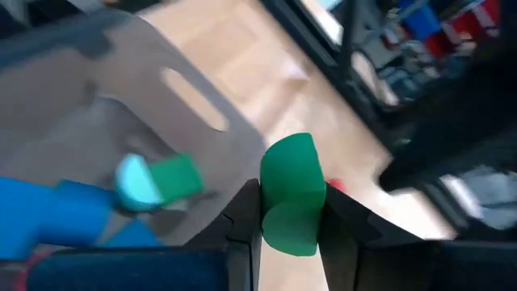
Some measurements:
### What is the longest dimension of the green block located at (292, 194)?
4.5 centimeters.

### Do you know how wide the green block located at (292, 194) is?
2.1 centimeters.

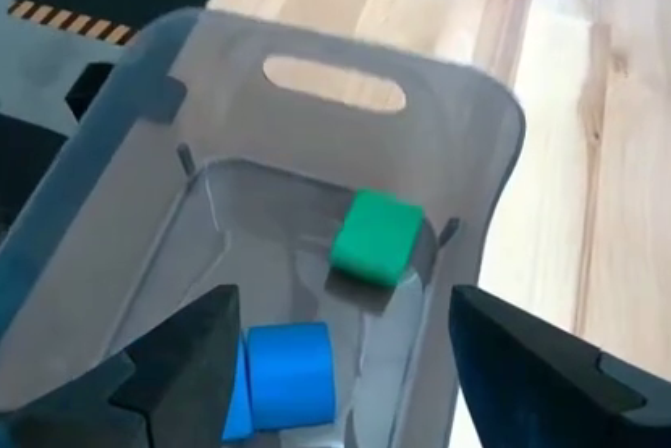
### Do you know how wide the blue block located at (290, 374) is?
3.0 centimeters.

